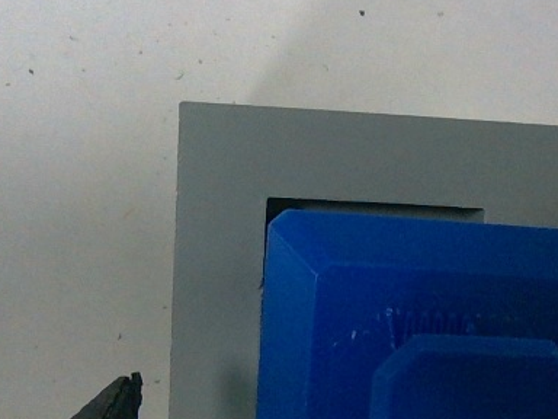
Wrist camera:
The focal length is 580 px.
Which is farther away in this picture, the point at x=236, y=381 or the point at x=16, y=399?
A) the point at x=16, y=399
B) the point at x=236, y=381
Answer:
A) the point at x=16, y=399
Quick one: depth of the point at x=548, y=413?
A) 115 millimeters
B) 69 millimeters
Answer:
B) 69 millimeters
How far would I have to move to get from the point at x=554, y=143 to the point at x=16, y=399 in a straight line?
A) 192 millimeters
B) 378 millimeters
C) 1459 millimeters
D) 742 millimeters
Answer:
A) 192 millimeters
Tell me how far into the scene the point at x=554, y=143 sits, measured from the camera.
A) 86 millimeters
B) 133 millimeters
Answer:
B) 133 millimeters
If you measured from the camera, how much farther would the point at x=185, y=274 be than the point at x=128, y=393?
A) 36 millimeters
B) 18 millimeters
Answer:
A) 36 millimeters
What's the camera depth reading for the point at x=31, y=339?
A) 46 millimeters
B) 98 millimeters
C) 206 millimeters
D) 22 millimeters
Answer:
C) 206 millimeters
In three-dimensional space, how far apart are the point at x=236, y=381 and the point at x=185, y=274?
A) 27 millimeters
B) 52 millimeters
Answer:
A) 27 millimeters
